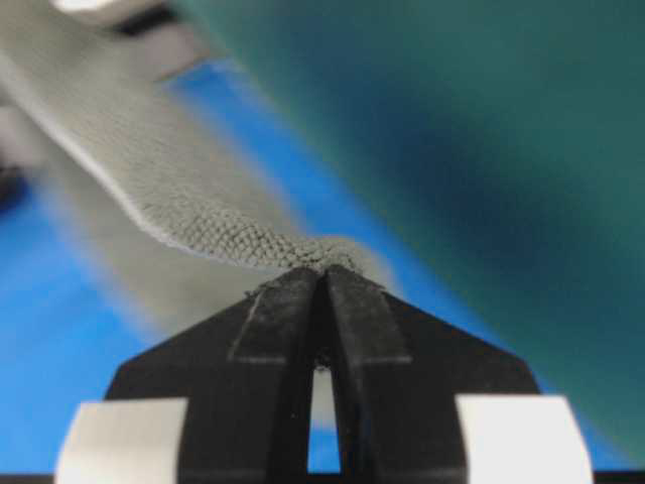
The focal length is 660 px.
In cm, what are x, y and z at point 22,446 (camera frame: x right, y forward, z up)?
(-25.8, 57.0, -17.0)

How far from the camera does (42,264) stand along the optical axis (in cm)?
68.7

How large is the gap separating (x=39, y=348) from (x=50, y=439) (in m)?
0.097

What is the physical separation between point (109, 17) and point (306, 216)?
18.23 inches

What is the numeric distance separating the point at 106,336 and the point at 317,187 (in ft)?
0.888

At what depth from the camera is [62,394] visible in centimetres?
59.8

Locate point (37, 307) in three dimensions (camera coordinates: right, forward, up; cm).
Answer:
(-28.1, 65.6, -5.6)

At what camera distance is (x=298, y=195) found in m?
0.717

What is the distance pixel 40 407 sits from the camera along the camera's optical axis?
23.26 inches

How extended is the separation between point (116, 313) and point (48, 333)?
0.067 meters

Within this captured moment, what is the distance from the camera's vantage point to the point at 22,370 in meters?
0.615

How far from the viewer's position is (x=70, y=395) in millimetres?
596

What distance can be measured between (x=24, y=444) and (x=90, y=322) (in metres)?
0.126

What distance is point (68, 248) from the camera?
69.7 cm

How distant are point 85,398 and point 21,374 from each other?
7.4cm

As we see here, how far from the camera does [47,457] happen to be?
22.09 inches

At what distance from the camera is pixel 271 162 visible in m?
0.749

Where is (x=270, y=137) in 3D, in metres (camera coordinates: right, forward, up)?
(-0.057, 0.775, 0.134)
